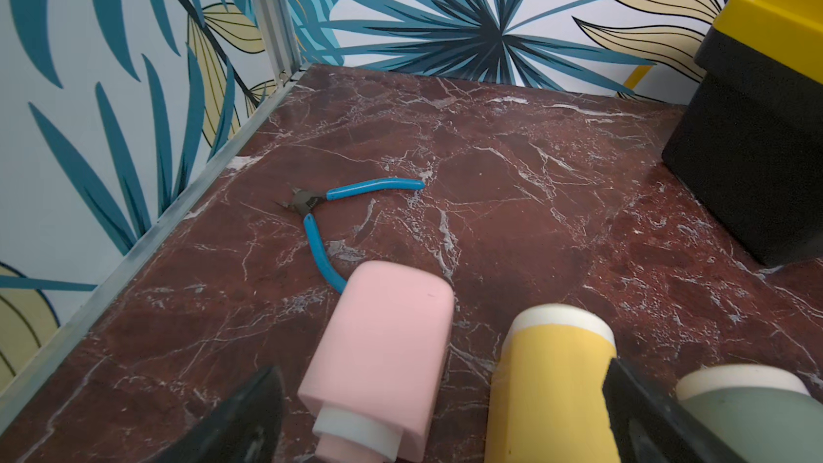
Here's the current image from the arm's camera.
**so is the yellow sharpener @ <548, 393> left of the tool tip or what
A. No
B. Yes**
A. No

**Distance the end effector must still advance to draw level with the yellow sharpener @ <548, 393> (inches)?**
0.7 in

